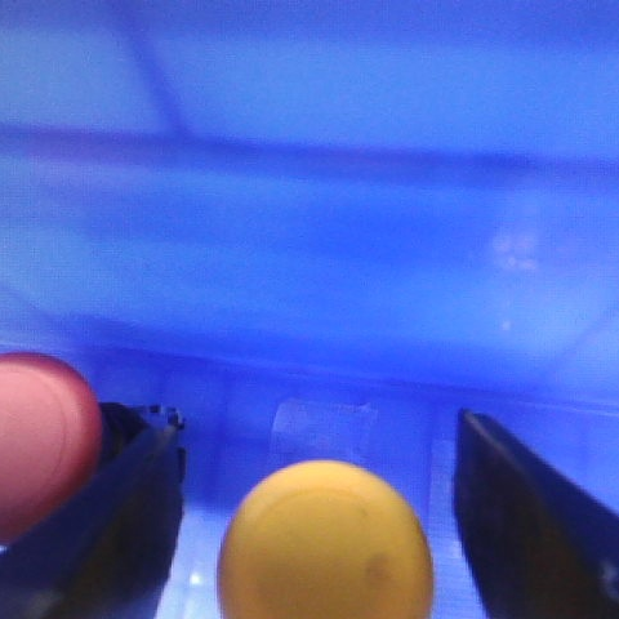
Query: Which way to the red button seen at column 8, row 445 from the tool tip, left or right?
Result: It's left for the red button seen at column 8, row 445.
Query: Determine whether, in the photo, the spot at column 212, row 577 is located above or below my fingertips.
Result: In the photo, the spot at column 212, row 577 is below the fingertips.
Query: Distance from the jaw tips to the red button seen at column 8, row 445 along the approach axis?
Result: 0.9 cm or so.
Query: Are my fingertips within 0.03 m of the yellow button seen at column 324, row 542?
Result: Yes
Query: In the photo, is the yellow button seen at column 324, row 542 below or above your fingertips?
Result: The yellow button seen at column 324, row 542 appears below the fingertips in the photo.
